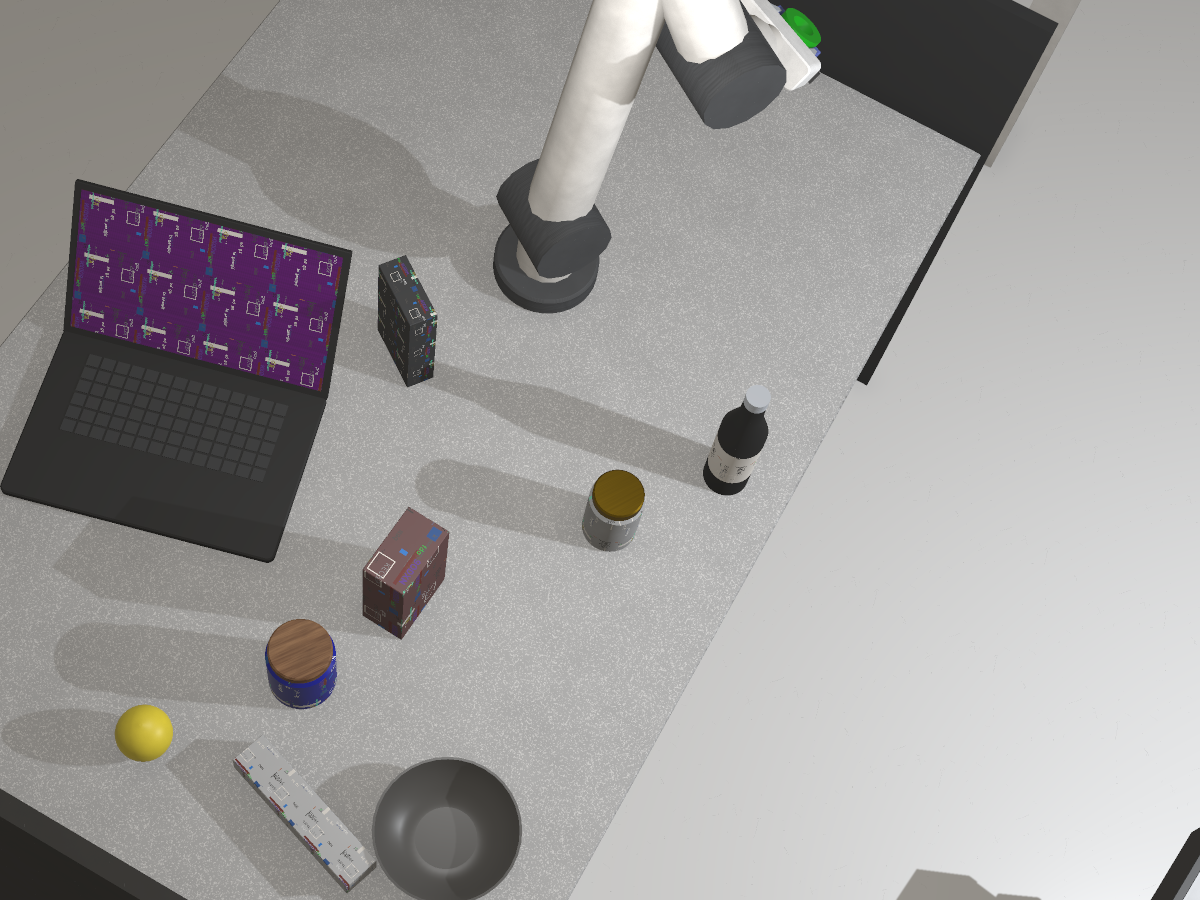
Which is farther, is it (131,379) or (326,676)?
(131,379)

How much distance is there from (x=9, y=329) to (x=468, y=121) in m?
1.05

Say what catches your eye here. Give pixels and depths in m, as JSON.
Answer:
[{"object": "laptop", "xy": [183, 373], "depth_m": 2.451}, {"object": "bottle", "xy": [738, 444], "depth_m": 2.347}]

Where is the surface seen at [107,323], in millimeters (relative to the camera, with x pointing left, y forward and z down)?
(630, 2443, -162)

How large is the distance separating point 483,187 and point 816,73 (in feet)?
1.79

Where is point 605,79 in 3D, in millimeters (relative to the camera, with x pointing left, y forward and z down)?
(-6, 2166, -420)

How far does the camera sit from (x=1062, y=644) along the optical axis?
10.630 feet

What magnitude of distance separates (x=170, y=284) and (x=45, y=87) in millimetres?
1258

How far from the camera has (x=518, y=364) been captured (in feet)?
8.28

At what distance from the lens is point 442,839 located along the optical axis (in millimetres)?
2246

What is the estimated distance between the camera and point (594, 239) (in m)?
2.44

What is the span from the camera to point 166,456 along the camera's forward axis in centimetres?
240.0

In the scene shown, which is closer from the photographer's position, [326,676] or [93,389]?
[326,676]

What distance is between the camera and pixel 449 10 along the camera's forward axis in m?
2.75

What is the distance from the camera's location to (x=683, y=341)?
2566 millimetres

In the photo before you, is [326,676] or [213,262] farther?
[213,262]

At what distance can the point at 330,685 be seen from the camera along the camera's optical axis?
2.27 meters

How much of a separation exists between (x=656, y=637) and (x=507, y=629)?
0.612 feet
